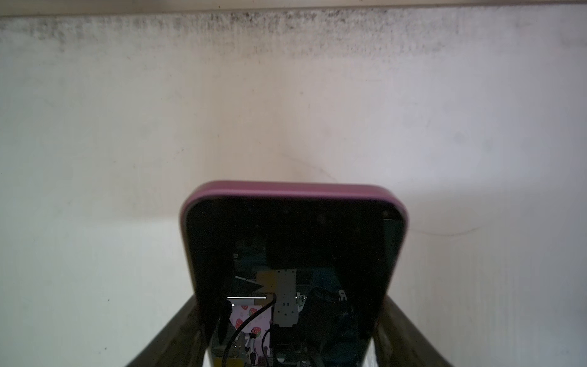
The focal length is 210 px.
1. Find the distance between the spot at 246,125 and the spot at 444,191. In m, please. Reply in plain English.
Around 0.141 m, point to point.
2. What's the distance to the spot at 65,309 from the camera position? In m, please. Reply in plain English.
About 0.133 m.
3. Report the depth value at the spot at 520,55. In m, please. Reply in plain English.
Roughly 0.147 m.
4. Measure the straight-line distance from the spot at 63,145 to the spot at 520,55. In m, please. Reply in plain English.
About 0.312 m apart.
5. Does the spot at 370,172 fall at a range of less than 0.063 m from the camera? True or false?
False.
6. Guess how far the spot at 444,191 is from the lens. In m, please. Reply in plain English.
Estimated at 0.145 m.
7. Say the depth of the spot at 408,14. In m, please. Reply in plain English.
It's 0.142 m away.
